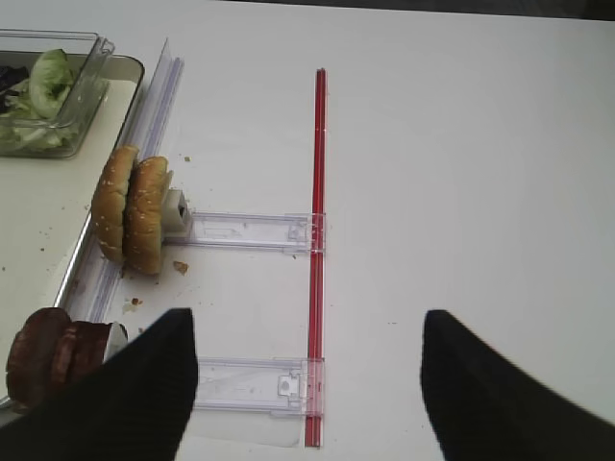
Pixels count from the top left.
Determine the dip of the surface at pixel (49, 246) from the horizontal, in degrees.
0
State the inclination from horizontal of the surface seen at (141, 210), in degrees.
27
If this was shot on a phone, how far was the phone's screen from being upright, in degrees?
55
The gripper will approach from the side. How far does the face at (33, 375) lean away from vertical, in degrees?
16
